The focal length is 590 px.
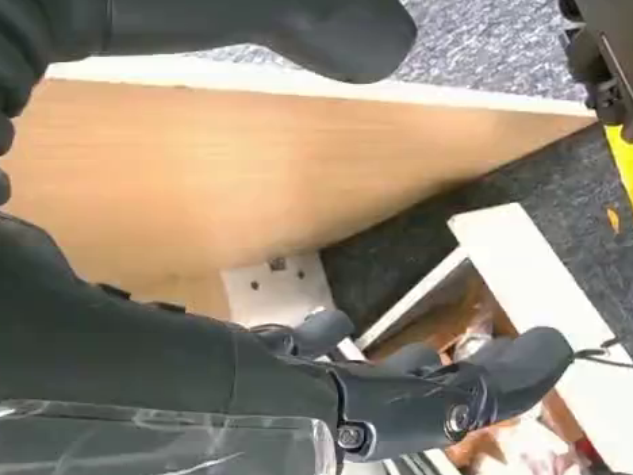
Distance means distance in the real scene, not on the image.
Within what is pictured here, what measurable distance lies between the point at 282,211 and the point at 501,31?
0.30 meters

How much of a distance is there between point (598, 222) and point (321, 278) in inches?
15.20

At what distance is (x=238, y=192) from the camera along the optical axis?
0.41m

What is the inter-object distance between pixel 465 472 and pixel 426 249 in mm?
244

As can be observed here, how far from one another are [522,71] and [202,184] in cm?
36.6

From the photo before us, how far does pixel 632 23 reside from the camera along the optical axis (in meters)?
0.14

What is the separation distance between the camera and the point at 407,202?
0.64 m

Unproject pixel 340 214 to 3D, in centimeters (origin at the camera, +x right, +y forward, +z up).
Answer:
(2.6, 59.2, 2.3)

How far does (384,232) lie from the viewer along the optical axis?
724mm

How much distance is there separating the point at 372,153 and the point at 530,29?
0.28m

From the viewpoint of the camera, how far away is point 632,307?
0.51m

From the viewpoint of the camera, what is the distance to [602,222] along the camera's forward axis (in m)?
0.52

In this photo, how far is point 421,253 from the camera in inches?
26.99

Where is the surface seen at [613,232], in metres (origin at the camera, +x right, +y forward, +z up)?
(0.280, 0.516, 0.004)

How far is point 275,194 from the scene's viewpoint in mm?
435

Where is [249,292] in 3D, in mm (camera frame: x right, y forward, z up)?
(-78, 750, -68)

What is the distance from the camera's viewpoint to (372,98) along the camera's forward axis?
0.29 metres
